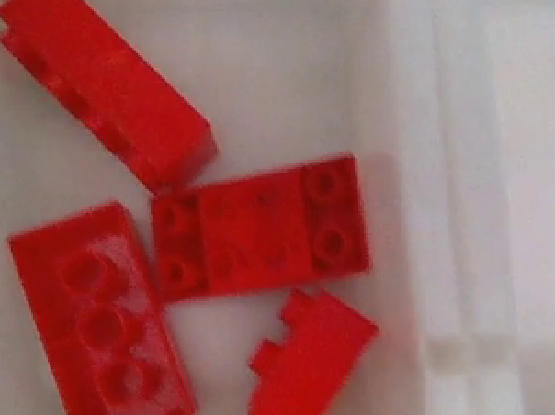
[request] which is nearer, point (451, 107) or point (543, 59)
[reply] point (451, 107)
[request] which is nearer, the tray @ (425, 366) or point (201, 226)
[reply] the tray @ (425, 366)
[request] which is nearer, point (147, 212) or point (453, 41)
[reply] point (453, 41)
